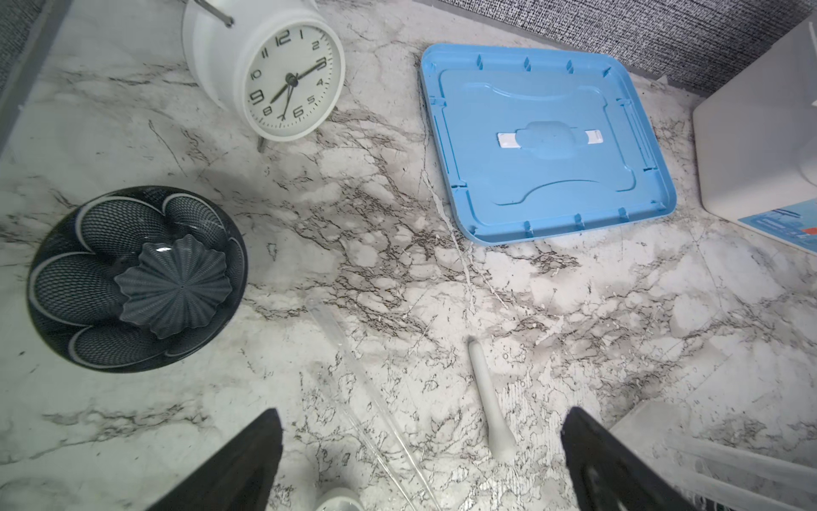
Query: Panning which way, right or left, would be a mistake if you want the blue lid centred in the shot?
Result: left
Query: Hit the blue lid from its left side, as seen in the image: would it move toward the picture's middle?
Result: no
